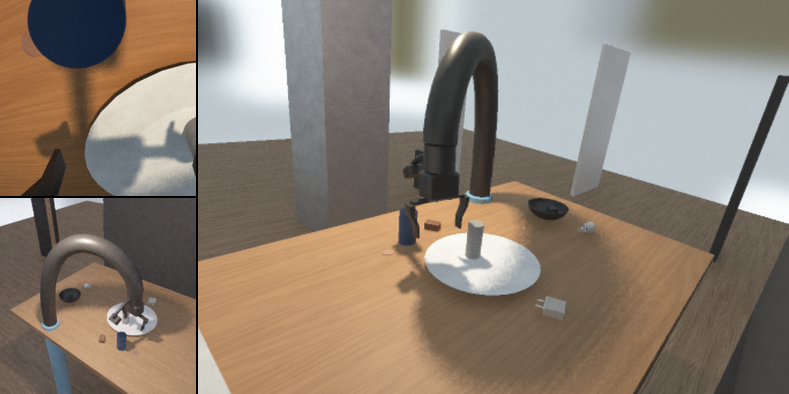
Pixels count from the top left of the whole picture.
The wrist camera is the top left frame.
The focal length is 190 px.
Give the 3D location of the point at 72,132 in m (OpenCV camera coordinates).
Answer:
(-0.030, 0.040, 0.222)

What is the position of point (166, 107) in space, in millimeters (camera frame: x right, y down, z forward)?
(67, 9, 180)

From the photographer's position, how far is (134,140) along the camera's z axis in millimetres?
212

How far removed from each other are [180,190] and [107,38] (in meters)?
0.282

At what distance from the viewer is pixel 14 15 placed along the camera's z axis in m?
0.154

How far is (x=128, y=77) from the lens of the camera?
175mm

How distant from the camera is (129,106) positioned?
177 millimetres

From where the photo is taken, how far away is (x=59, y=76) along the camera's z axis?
0.183 m

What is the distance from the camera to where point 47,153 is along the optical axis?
0.821 feet

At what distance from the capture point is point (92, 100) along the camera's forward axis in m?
0.195

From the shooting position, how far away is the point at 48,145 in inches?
9.49
